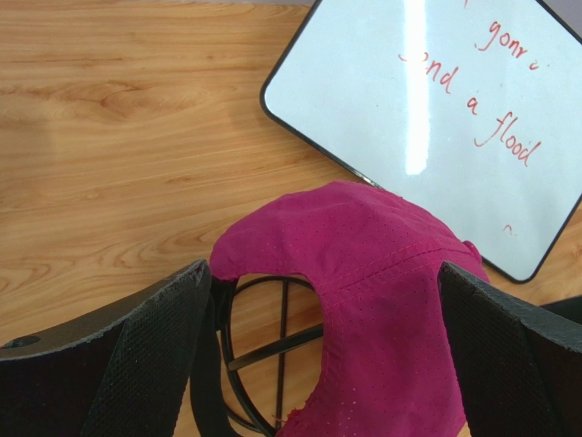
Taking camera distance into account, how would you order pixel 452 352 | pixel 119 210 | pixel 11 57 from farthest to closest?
pixel 11 57
pixel 119 210
pixel 452 352

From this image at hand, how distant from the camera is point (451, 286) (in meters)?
0.131

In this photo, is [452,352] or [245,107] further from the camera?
[245,107]

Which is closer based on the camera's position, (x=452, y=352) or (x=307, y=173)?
(x=452, y=352)

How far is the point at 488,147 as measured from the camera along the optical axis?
1.511ft

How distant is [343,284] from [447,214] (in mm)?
348

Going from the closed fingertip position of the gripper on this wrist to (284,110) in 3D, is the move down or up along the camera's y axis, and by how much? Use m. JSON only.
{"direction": "up", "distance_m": 0.136}

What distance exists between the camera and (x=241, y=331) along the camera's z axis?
14.60 inches

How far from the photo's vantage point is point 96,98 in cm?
43.3

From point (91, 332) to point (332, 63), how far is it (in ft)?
1.307

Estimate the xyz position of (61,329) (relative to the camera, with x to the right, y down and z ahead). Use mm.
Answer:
(-50, 24, 90)

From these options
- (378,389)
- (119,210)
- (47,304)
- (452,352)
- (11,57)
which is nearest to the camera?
(452,352)

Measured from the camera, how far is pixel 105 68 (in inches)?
17.80

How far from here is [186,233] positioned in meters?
0.397

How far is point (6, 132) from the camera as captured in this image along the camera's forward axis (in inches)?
15.36

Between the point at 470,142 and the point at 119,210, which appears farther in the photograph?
the point at 470,142

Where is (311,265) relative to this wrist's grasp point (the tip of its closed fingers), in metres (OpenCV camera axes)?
(-0.003, 0.000, 0.022)

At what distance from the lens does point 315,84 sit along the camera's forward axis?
0.424 meters

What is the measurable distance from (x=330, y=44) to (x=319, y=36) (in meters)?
0.014

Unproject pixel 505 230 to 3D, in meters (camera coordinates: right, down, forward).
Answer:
(0.274, 0.016, 0.478)

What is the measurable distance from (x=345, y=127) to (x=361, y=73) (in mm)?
61

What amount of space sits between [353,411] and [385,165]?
0.333 metres

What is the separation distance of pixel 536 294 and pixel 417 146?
26.6cm

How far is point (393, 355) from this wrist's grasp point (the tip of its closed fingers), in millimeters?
47

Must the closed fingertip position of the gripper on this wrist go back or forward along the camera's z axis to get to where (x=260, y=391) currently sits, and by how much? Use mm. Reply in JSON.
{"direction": "forward", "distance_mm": 205}

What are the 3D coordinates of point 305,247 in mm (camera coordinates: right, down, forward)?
(7, 13, 175)

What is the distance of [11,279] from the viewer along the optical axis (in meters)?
0.339
